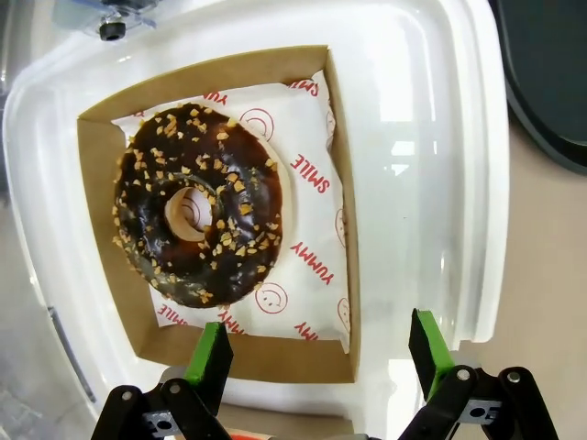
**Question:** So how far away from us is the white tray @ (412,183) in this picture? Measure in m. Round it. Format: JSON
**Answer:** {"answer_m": 0.14}

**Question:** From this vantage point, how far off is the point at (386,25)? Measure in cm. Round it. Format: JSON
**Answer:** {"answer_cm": 12}

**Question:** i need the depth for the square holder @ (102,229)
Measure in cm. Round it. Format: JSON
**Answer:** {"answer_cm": 16}

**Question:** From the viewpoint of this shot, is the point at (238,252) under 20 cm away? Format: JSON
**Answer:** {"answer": true}

